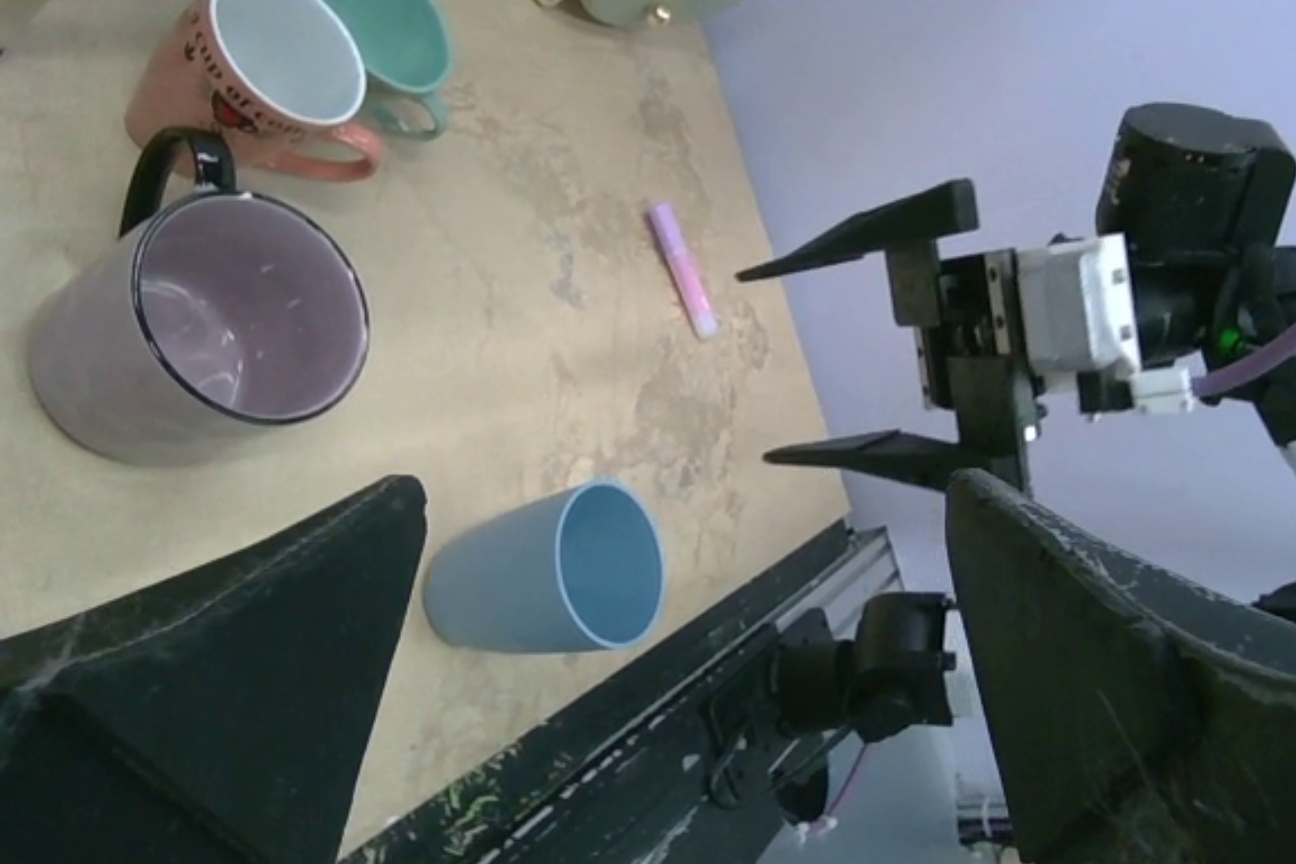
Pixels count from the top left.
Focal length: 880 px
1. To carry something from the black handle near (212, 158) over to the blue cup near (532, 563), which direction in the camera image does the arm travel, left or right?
right
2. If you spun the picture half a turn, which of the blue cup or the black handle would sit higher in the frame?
the blue cup
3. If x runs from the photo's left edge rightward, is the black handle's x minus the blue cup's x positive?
no
